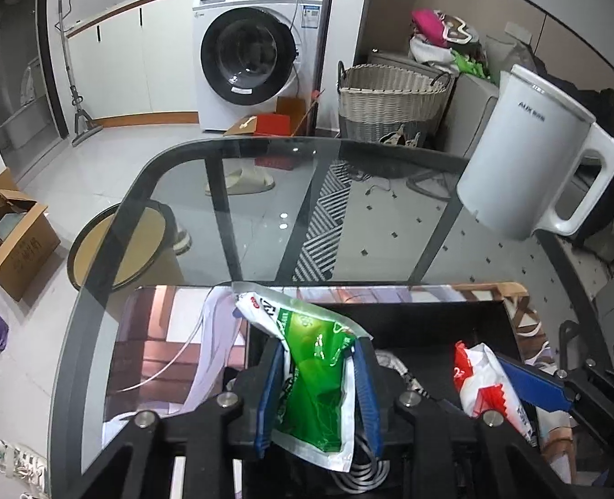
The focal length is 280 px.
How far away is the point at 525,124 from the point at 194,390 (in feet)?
1.39

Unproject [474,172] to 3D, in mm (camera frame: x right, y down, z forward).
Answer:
(233, -113, 334)

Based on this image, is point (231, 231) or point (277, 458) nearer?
point (277, 458)

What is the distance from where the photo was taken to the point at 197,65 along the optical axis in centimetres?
106.0

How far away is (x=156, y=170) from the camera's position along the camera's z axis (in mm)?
392

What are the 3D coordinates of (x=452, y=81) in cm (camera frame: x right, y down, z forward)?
(67.9, -82.9, 103.7)

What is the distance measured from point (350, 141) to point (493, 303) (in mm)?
362

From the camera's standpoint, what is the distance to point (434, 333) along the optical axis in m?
0.19

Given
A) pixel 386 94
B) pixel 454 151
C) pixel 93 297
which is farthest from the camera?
pixel 454 151

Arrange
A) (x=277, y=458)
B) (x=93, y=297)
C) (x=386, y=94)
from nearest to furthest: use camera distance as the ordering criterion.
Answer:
(x=277, y=458), (x=93, y=297), (x=386, y=94)

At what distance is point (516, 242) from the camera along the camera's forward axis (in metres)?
0.35

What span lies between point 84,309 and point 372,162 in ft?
1.48

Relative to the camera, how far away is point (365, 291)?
247 millimetres

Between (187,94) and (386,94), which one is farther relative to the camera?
(187,94)

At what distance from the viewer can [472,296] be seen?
250 millimetres

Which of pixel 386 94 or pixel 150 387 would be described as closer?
pixel 150 387

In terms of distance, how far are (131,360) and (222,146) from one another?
0.36 m

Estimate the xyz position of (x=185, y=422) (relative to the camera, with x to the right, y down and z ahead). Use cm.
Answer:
(-3.7, 5.0, 6.5)

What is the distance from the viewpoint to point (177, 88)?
4.148 feet

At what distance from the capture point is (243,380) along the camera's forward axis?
0.09 meters

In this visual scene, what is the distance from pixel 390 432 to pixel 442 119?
156.5 centimetres

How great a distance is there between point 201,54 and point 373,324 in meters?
1.37

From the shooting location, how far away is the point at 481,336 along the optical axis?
180 millimetres
